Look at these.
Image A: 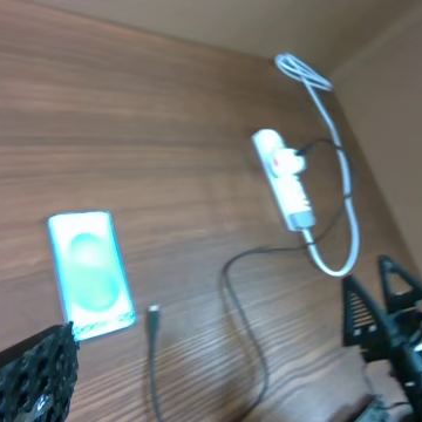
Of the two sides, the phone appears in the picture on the left.
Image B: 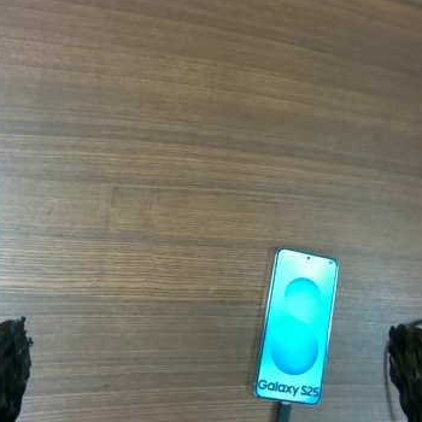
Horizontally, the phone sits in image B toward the right.
